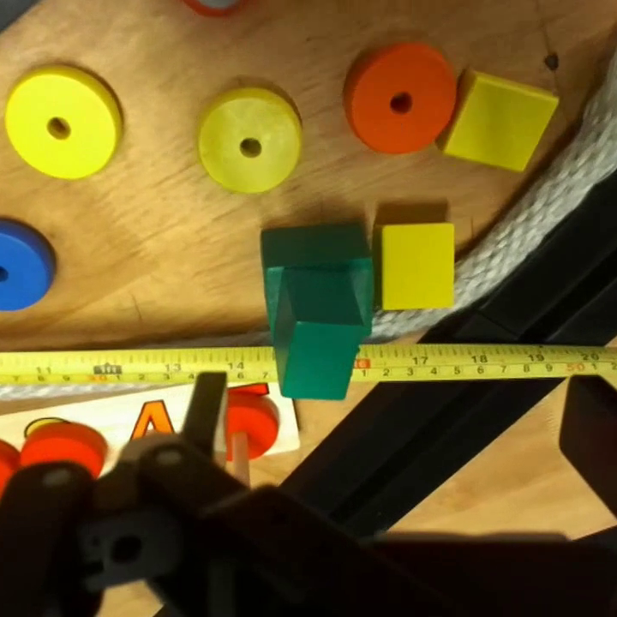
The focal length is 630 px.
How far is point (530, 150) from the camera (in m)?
0.23
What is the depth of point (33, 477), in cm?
10.6
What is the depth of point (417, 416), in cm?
29.9
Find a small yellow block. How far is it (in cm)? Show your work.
Position in the image: (504, 110)
Edges: (487, 164), (510, 80)
Size in the image = √((510 − 487)² + (164 − 80)²) = 87 px
True size ≈ 2.9 cm
Distance from the camera = focal length × true size ÷ size in the image = 630 × 2.9 ÷ 87 = 21.0 cm
